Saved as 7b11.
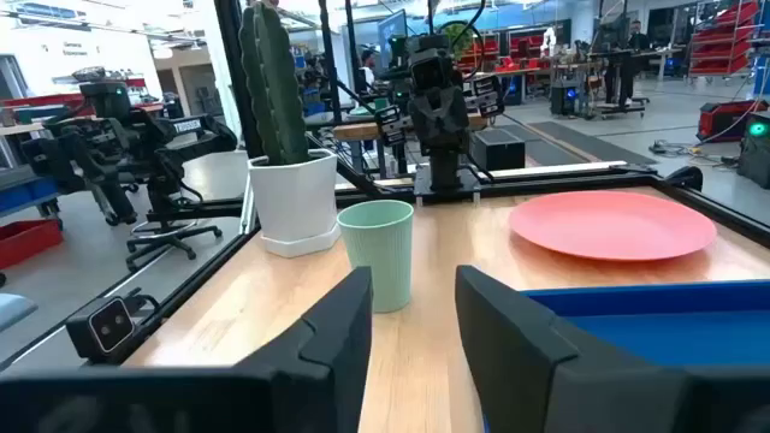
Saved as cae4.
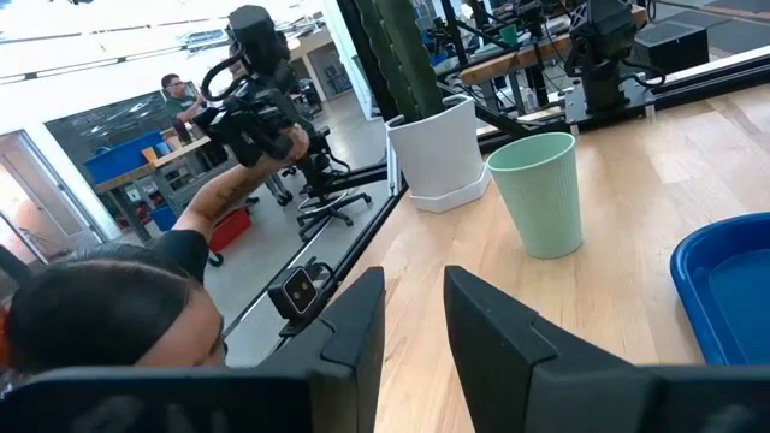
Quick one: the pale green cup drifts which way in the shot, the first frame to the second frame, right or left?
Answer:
right
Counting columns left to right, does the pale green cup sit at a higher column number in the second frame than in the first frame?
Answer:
yes
